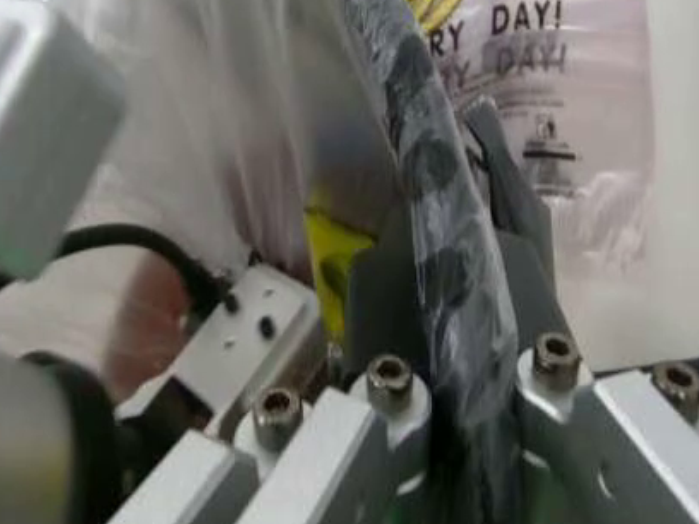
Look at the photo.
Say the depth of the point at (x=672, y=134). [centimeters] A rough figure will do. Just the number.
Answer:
40
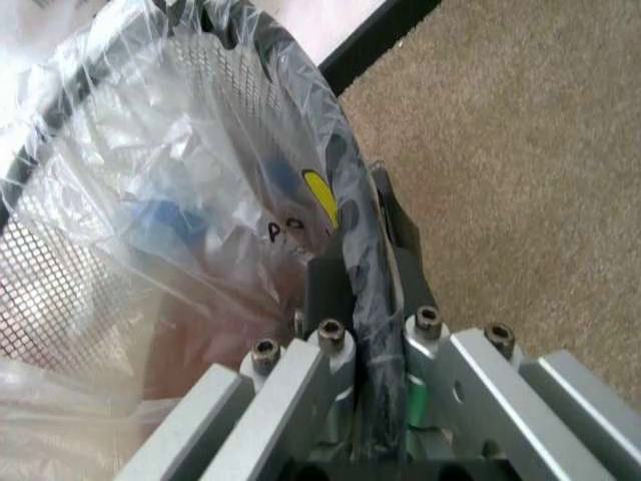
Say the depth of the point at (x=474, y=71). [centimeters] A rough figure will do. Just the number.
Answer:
37
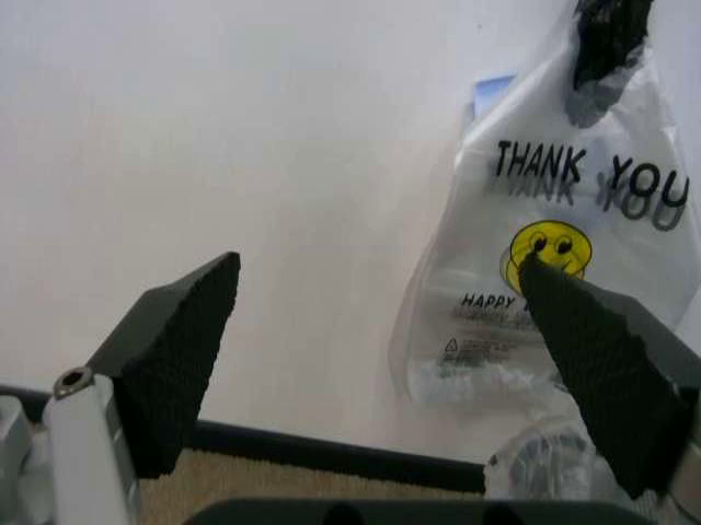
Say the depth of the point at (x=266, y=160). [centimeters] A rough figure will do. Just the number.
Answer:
44
